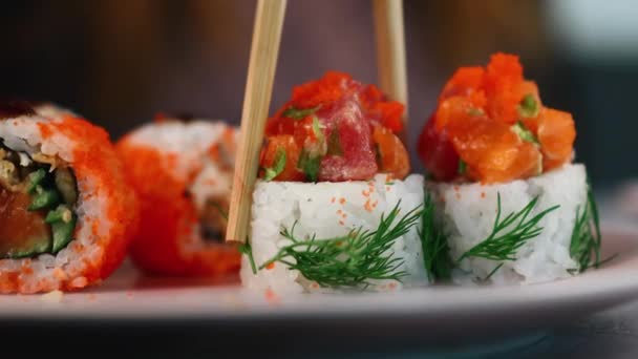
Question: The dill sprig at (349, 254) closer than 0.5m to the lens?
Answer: Yes

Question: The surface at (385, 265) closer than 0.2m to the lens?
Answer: No

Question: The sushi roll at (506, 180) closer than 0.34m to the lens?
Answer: Yes

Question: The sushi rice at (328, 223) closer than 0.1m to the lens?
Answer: No

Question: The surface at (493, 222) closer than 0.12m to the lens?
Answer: No

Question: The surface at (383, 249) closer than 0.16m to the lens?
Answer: No

